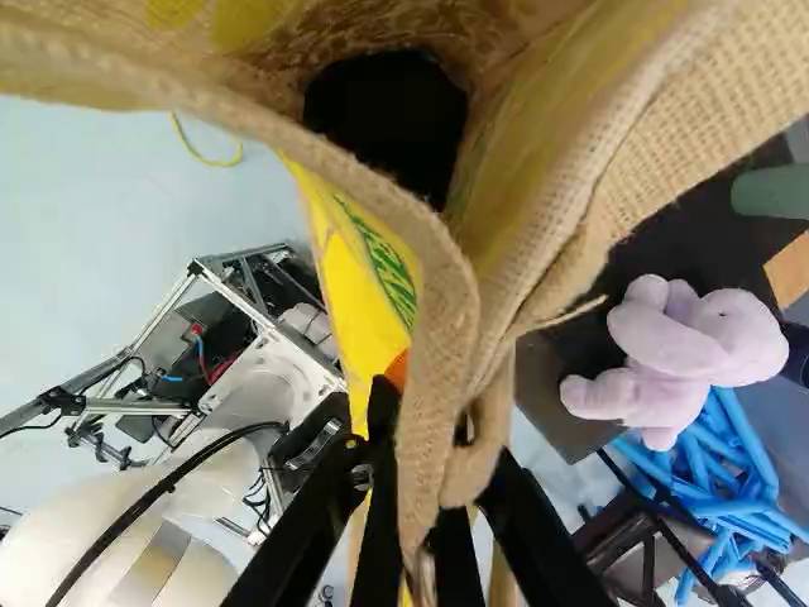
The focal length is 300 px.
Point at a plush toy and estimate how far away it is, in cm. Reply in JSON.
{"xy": [687, 342], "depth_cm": 39.4}
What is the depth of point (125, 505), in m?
0.300
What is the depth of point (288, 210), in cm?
109.6
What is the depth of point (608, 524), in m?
1.088
